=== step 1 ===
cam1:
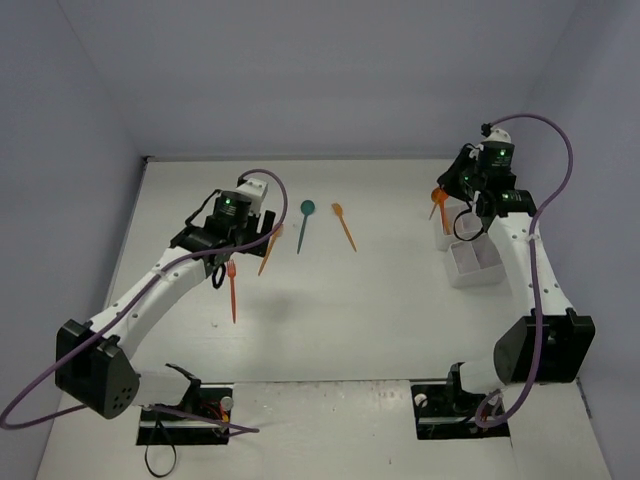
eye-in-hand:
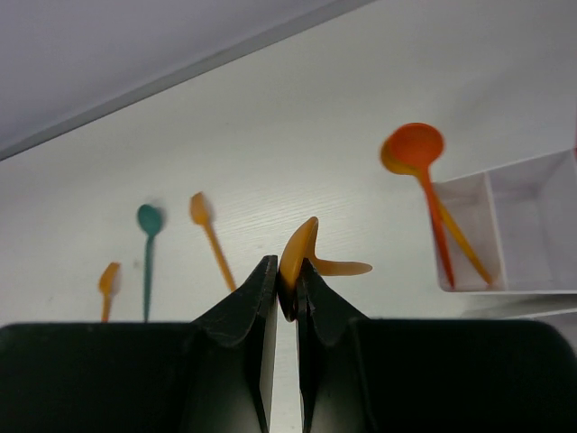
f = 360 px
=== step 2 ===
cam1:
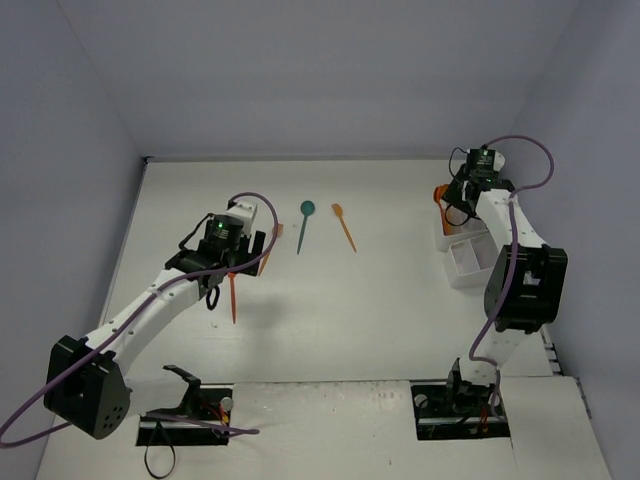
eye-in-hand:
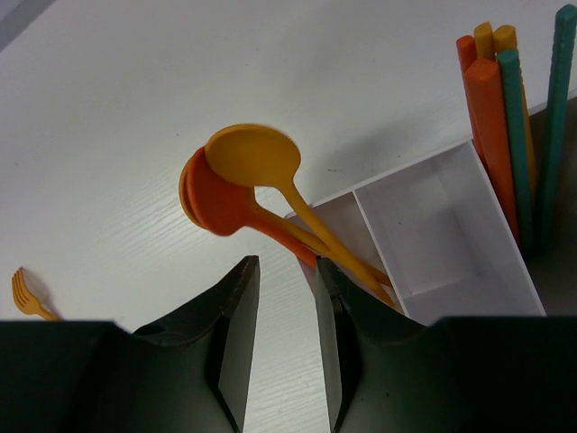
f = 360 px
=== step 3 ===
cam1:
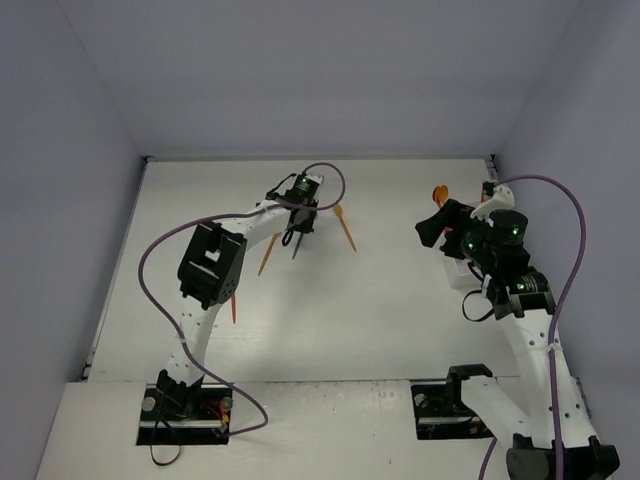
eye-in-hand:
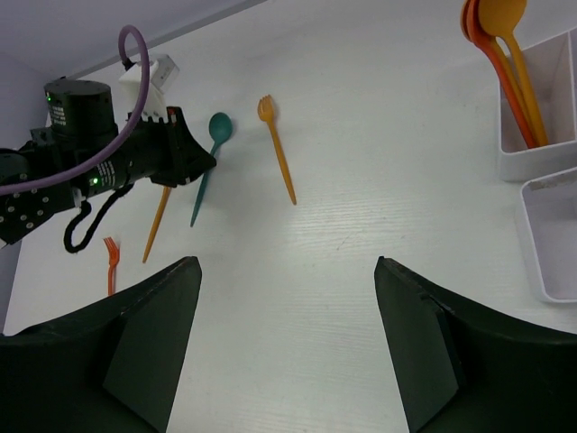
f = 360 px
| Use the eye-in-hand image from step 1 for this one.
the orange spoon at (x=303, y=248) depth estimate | 12.3 centimeters |
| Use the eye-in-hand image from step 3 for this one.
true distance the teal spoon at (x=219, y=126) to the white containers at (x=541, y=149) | 40.6 centimeters |
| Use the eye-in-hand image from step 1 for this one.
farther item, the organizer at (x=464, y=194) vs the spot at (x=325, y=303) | the organizer at (x=464, y=194) |
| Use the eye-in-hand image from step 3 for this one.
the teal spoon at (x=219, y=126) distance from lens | 53.5 centimeters |
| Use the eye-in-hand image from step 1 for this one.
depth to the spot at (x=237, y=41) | 50.3 centimeters |
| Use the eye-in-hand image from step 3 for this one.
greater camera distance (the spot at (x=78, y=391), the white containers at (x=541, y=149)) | the white containers at (x=541, y=149) |
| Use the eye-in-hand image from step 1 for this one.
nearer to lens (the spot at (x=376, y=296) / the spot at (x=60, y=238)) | the spot at (x=376, y=296) |
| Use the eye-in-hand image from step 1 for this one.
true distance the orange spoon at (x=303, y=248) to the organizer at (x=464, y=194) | 27.2 centimeters |
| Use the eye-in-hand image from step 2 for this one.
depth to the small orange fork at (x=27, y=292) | 33.6 centimeters |
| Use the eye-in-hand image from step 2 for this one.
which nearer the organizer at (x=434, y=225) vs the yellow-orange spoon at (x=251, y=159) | the yellow-orange spoon |
